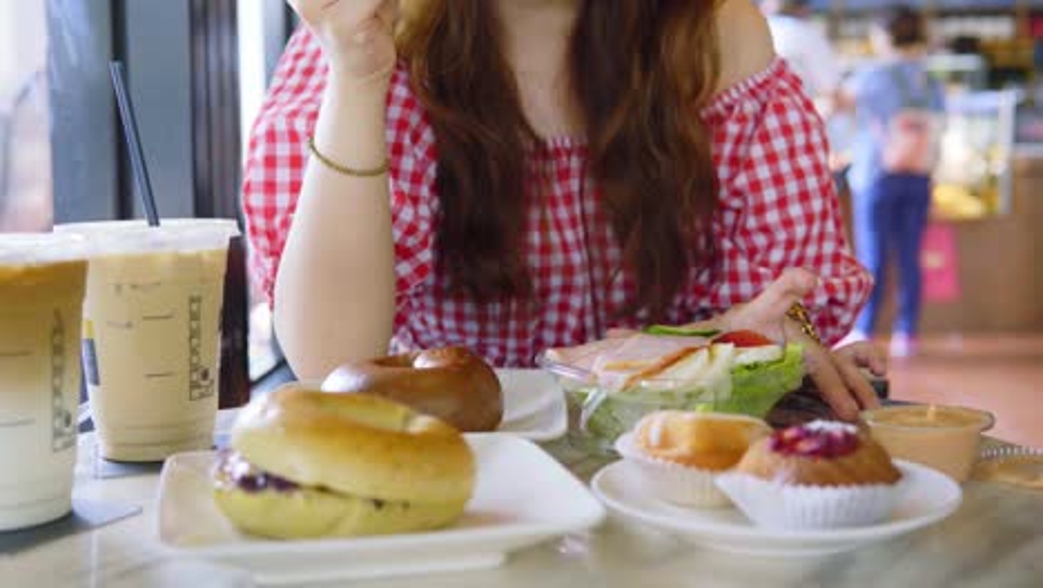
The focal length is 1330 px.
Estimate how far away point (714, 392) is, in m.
1.08
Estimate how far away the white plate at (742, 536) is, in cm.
82.3
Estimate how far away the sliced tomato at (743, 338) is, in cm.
115.6
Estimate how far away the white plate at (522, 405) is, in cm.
116.3
